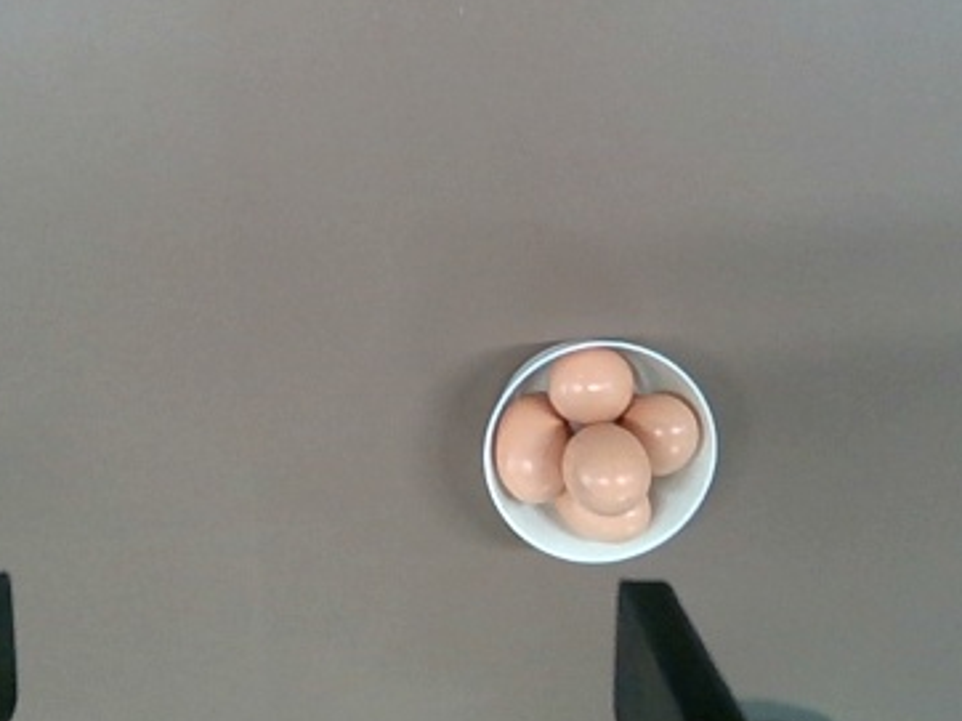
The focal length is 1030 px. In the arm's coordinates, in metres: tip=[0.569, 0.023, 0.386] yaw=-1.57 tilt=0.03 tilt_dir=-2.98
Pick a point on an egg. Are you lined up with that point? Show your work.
Egg: pixel (588, 384)
Going straight down, the gripper lands at: (360, 237)
Error right in the picture ≈ 0.111 m
Error up in the picture ≈ -0.067 m
Picture right, in the arm's axes = (cos(yaw), sin(yaw)) = (cos(-1.57), sin(-1.57)) = (0.001, -1.000)
Picture up, in the arm's axes = (-sin(yaw), cos(yaw)) = (1.000, 0.001)
Move = error right · picture right + error up · picture up = 0.111 · (0.001, -1.000) + (-0.067) · (1.000, 0.001) = (-0.067, -0.111) m
Goal = tip + move = (0.569, 0.023) + (-0.067, -0.111) = (0.502, -0.088) m
Length of the move = √((-0.067)² + (-0.111)²) = 0.130 m
Lined up (within 0.02 m)? 0.130 ≥ 0.02, so no
